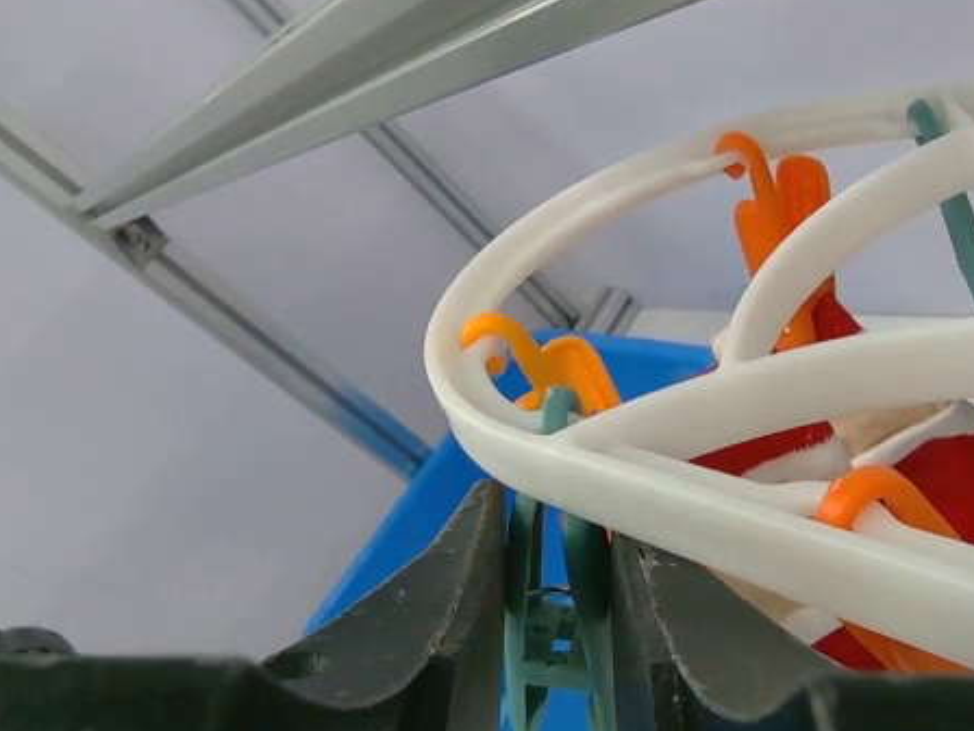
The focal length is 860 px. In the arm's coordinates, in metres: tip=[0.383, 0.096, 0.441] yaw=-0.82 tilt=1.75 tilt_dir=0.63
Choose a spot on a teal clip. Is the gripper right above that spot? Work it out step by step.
Teal clip: at (557, 647)
Spot straight below the gripper: (563, 497)
Error right in the image ≈ -0.003 m
Error up in the image ≈ -0.028 m
Image right, in the arm's axes = (cos(yaw), sin(yaw)) = (cos(-0.82), sin(-0.82)) = (0.682, -0.731)
Image up, in the arm's axes = (-sin(yaw), cos(yaw)) = (0.731, 0.682)
Move = error right × image right + error up × image up = -0.003 × (0.682, -0.731) + (-0.028) × (0.731, 0.682) = (-0.023, -0.017) m
New position = tip + move = (0.383, 0.096) + (-0.023, -0.017) = (0.360, 0.079) m
Length of the move = √((-0.023)² + (-0.017)²) = 0.029 m
Lined up (within 0.02 m)? 0.029 ≥ 0.02, so no
